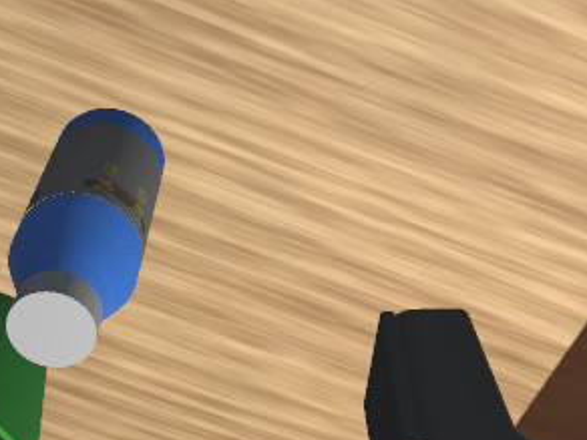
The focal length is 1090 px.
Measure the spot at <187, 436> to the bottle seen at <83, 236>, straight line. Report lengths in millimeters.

About 199 millimeters.

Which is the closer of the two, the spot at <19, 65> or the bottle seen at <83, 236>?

The bottle seen at <83, 236>.

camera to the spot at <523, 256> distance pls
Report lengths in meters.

About 0.487 meters.

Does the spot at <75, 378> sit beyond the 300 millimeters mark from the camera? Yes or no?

Yes.

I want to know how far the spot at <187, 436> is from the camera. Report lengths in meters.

About 0.538 meters.

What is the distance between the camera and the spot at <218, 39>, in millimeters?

About 438 millimeters.

